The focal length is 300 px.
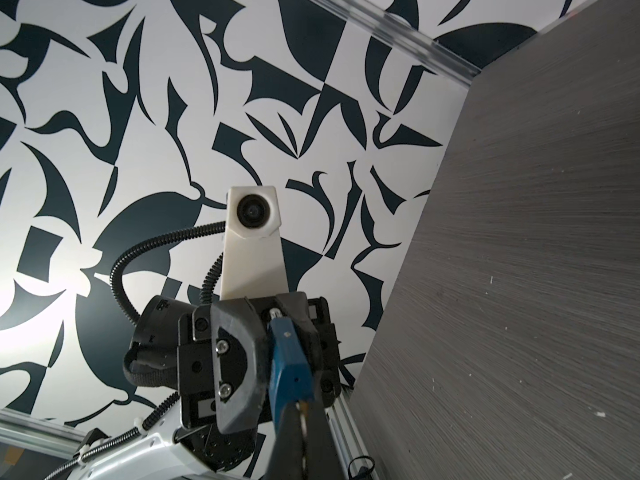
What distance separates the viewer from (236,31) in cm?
62.0

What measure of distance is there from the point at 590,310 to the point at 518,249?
113 mm

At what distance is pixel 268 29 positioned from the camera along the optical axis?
63.3 cm

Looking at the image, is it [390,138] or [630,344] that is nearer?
[630,344]

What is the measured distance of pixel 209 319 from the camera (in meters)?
0.173

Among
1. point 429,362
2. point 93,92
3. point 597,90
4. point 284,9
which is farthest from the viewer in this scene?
point 284,9

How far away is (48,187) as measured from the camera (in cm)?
56.7

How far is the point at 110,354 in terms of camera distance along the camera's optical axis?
615 millimetres

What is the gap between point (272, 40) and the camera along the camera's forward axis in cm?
63.6

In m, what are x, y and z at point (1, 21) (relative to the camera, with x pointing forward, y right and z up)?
(0.534, -0.595, 0.385)

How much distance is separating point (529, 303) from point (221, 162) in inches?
22.69

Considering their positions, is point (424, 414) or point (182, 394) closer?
point (182, 394)

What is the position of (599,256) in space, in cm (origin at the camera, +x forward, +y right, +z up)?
(30.3, 26.9, -1.6)

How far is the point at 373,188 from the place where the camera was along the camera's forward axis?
706 millimetres

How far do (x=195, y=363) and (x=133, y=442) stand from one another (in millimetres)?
206

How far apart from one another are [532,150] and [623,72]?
0.349ft

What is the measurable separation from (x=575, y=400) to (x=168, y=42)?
2.633ft

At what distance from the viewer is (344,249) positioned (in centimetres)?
70.6

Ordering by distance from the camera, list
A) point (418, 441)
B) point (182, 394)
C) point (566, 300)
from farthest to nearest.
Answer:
point (418, 441) → point (566, 300) → point (182, 394)

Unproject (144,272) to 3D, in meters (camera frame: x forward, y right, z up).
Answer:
(0.616, -0.375, -0.066)

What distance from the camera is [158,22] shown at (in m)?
0.588

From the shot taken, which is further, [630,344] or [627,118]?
[627,118]

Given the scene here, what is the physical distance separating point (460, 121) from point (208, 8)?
0.562 m
